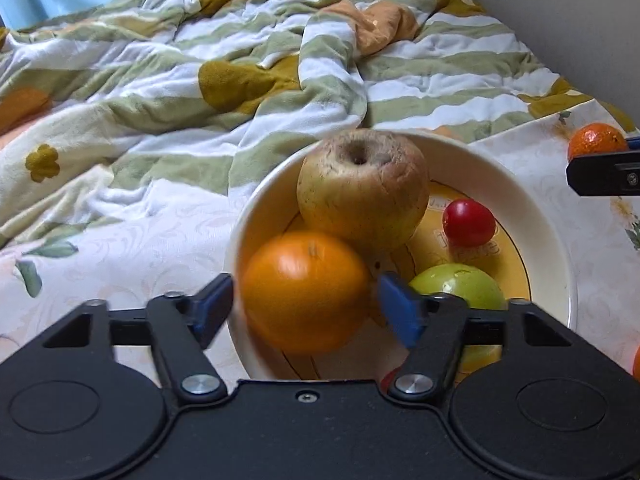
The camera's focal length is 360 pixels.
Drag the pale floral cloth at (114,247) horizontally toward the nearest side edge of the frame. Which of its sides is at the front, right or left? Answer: left
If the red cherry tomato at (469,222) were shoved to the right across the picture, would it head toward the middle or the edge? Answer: the edge
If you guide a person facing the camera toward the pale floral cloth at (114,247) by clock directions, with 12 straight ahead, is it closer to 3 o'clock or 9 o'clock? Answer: 3 o'clock
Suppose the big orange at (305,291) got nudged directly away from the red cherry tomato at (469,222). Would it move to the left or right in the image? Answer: left
